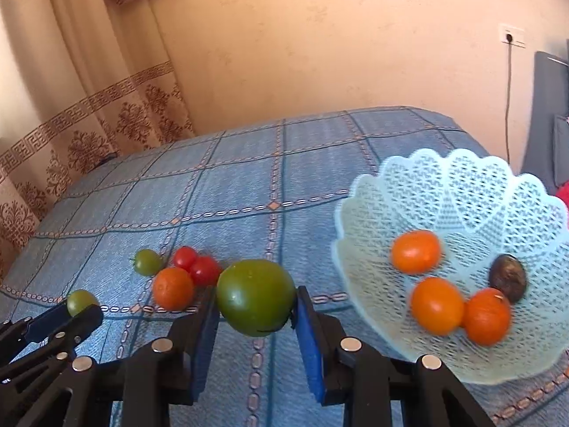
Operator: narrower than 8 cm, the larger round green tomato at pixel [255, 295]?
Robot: Yes
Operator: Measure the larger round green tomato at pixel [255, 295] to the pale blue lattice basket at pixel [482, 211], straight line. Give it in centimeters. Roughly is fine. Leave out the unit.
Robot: 24
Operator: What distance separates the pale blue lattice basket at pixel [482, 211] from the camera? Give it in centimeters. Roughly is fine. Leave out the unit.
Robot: 19
